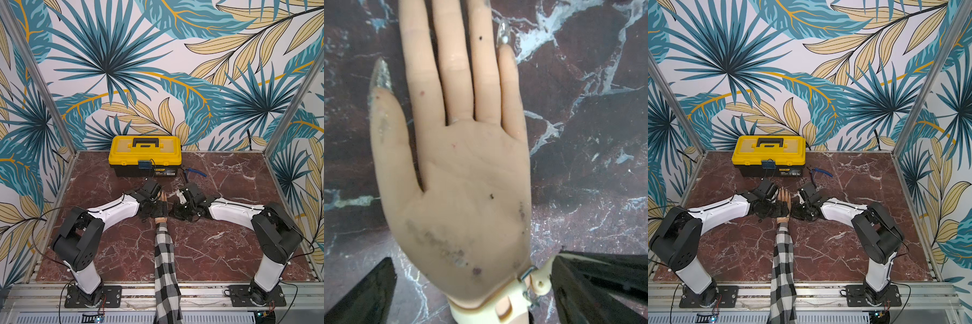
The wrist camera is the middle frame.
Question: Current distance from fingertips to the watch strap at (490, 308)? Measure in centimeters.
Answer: 2.5 centimeters

